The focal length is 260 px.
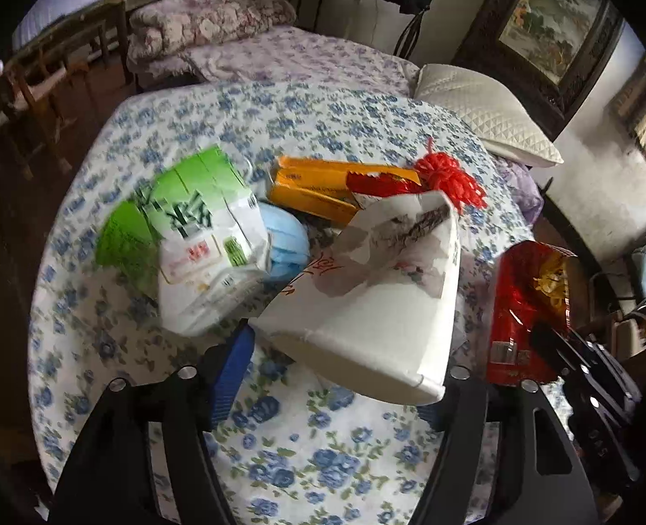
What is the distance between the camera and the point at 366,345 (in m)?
0.062

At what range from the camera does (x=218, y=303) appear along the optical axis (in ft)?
0.352

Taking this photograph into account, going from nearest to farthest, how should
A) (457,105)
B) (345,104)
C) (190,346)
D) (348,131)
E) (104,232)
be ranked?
(104,232), (190,346), (348,131), (345,104), (457,105)

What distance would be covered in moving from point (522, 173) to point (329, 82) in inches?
20.56

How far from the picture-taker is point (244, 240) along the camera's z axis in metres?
0.105

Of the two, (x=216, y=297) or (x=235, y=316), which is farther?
(x=235, y=316)

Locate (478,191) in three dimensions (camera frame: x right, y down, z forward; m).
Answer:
(0.127, -0.058, 0.175)

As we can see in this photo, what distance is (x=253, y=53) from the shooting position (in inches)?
27.49

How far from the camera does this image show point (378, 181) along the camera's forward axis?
0.133 m

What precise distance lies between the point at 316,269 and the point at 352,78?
833 millimetres

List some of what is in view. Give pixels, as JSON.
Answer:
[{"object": "paper cup", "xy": [365, 290]}]

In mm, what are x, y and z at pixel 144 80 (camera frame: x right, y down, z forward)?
(-1037, -1046, 916)

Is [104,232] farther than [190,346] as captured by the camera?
No

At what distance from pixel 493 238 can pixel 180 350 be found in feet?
0.861

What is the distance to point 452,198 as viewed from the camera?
0.173 metres

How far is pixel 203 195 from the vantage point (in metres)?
0.097

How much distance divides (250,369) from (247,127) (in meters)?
0.200

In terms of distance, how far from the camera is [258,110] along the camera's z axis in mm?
220
